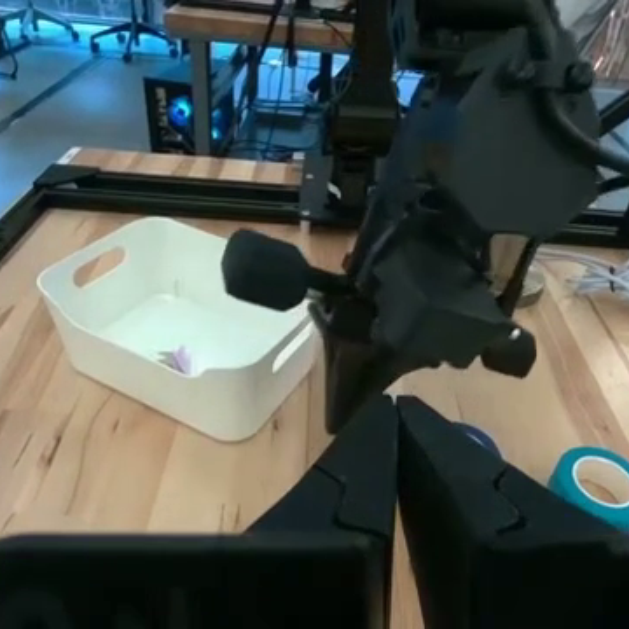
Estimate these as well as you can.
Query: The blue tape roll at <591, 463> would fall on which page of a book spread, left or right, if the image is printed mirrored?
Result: left
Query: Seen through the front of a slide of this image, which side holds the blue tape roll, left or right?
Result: right
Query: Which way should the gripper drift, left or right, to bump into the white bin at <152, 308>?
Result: left
